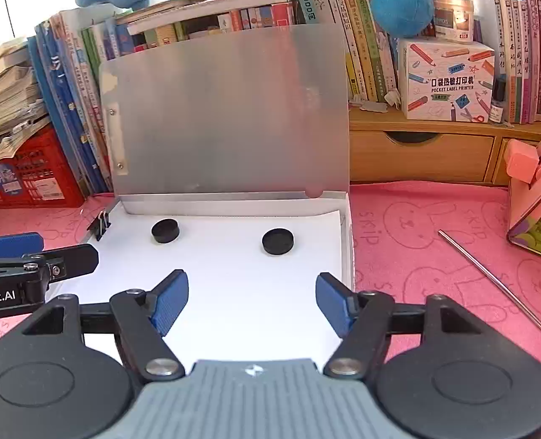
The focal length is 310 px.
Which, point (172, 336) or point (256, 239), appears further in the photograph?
point (256, 239)

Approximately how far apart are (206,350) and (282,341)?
0.065m

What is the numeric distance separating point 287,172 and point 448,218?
20.3 cm

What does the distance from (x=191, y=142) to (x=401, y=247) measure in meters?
0.272

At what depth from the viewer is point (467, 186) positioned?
13.65 inches

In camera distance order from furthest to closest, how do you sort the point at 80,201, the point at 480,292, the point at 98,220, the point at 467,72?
the point at 80,201
the point at 98,220
the point at 467,72
the point at 480,292

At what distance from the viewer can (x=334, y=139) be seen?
0.329 m

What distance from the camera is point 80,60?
32.5 cm

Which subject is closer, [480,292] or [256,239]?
[480,292]

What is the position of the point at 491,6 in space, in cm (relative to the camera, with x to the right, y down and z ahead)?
(27.1, -24.8, 23.6)

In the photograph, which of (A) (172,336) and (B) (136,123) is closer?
(A) (172,336)

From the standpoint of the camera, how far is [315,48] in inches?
11.49

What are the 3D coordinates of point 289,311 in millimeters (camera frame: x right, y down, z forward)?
(17, 82, 270)

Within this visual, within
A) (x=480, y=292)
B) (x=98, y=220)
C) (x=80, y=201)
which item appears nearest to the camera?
(x=480, y=292)

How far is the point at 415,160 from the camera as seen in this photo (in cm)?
36.0

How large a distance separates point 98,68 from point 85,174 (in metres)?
0.170

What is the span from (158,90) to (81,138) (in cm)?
15.3

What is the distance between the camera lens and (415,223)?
13.22 inches

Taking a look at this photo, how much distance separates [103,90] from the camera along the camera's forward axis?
1.157 feet

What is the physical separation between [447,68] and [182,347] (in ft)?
1.320

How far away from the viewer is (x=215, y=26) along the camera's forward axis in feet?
1.054

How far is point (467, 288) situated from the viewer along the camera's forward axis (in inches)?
10.21

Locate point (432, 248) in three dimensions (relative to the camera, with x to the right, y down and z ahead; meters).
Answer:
(0.174, 0.033, 0.305)
